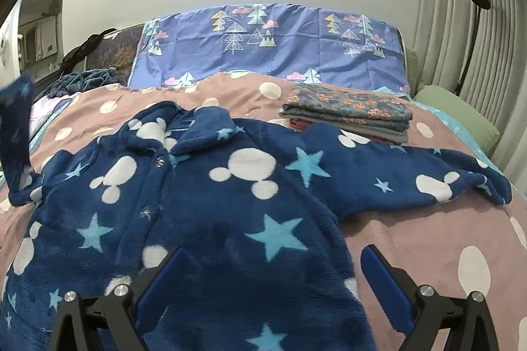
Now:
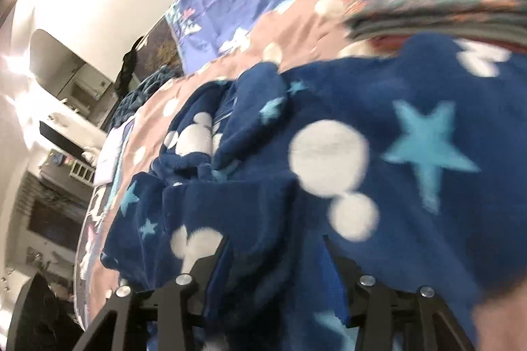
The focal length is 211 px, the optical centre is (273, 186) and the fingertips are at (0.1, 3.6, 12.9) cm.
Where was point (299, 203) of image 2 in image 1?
[232, 182]
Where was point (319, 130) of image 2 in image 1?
[250, 152]
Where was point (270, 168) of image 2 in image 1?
[215, 163]
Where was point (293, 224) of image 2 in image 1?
[228, 190]
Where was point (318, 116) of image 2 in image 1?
[251, 146]
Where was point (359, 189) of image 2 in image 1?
[270, 179]
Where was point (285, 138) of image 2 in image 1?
[228, 151]
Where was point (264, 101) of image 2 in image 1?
[220, 127]
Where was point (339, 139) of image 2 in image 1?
[262, 158]
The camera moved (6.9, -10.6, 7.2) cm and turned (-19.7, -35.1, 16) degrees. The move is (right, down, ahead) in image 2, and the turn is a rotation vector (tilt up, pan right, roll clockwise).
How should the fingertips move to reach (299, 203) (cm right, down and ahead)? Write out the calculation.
Same point in image 1: (232, 182)
Lens distortion: small
Corrected for the turn = (232, 182) rotated by (19.7, 35.1, -16) degrees = (357, 94)
Parallax in y = 94 − 203 = -109 px
Pixels from centre = 94 − 186 = -92 px
Depth = (focal length × move down − pixels from centre × move ahead) / parallax = (211 × (-10.6) − (-92) × 7.2) / (-109) = (-2236.6 − (-662.4)) / (-109) = -1574.2 / (-109) = 14.4 cm
Right of the camera = (x − centre x) × depth / focal length = (299 − 273) × 14.4 / 211 = 1.8 cm
Down from the camera = (y − centre y) × depth / focal length = (203 − 186) × 14.4 / 211 = 1.2 cm
Offset = (right, down, depth) − fingertips = (1.8, 1.2, 14.4) − (0.1, 3.6, 12.9) = (1.7, -2.4, 1.5) cm
Would closing now pinch that exact spot? no
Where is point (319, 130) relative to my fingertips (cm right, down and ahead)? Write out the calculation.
Same point in image 1: (250, 152)
Lens distortion: small
Corrected for the turn = (250, 152) rotated by (19.7, 35.1, -16) degrees = (371, 47)
Parallax in y = 47 − 130 = -83 px
Pixels from centre = 47 − 186 = -139 px
Depth = (focal length × move down − pixels from centre × move ahead) / parallax = (211 × (-10.6) − (-139) × 7.2) / (-83) = (-2236.6 − (-1000.8)) / (-83) = -1235.8 / (-83) = 14.9 cm
Right of the camera ≈ 3.4 cm
Down from the camera ≈ -4.1 cm
Offset = (right, down, depth) − fingertips = (3.4, -4.1, 14.9) − (0.1, 3.6, 12.9) = (3.3, -7.7, 2.0) cm
Would closing now pinch that exact spot? no
